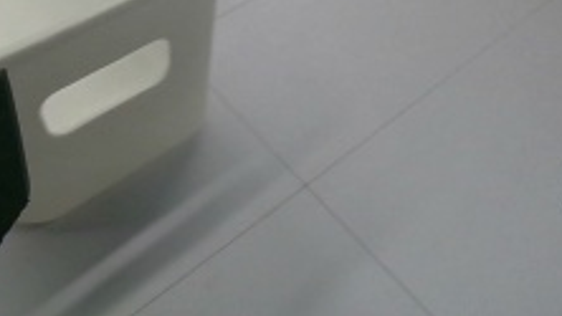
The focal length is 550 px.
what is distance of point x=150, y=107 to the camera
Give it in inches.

around 7.0 inches

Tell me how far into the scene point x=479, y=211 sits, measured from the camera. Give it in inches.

around 8.6 inches

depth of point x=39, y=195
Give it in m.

around 0.175 metres

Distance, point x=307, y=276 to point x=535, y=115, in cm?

around 13.0 centimetres

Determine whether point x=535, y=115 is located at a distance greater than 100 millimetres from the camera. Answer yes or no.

yes

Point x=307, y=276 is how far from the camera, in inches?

around 7.8 inches

